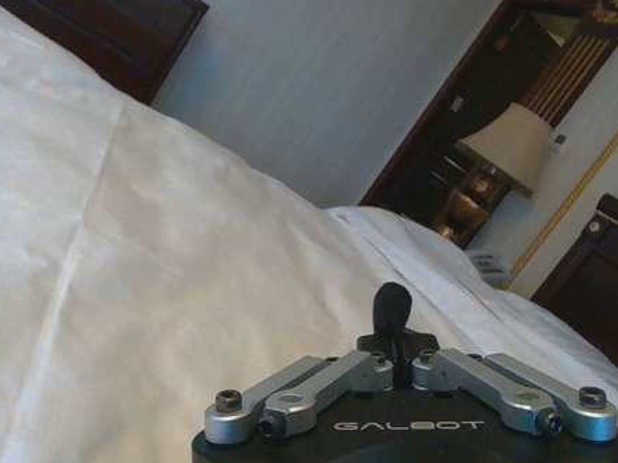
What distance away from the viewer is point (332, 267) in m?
1.003

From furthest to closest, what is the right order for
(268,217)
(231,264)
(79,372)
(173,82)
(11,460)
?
(173,82) → (268,217) → (231,264) → (79,372) → (11,460)

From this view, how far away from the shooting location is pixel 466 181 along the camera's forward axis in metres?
2.646

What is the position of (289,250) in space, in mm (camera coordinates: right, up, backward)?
(-32, -34, -963)

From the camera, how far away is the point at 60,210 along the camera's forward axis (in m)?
0.597

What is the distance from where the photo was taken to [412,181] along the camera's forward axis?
3709mm

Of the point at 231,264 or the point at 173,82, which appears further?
the point at 173,82

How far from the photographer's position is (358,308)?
2.894ft

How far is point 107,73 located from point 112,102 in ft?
5.606

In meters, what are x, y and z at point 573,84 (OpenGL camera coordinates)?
(1.314, 0.731, -2.581)

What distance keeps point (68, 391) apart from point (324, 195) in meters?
3.376

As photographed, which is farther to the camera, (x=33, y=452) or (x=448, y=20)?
(x=448, y=20)

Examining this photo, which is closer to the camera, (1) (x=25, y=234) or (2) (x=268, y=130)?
(1) (x=25, y=234)

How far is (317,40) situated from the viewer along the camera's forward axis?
327.2 cm

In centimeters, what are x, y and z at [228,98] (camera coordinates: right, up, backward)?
(-46.9, 78.9, -328.5)

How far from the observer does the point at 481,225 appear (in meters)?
2.702

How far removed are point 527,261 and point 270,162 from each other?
5.807 ft

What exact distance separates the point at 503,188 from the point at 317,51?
1.438 m

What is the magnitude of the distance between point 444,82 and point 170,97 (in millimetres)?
1755

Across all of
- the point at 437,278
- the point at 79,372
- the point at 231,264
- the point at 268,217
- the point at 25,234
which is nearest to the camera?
the point at 79,372

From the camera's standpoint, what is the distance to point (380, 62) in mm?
3435

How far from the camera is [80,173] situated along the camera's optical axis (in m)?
0.705

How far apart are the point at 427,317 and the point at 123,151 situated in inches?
25.87
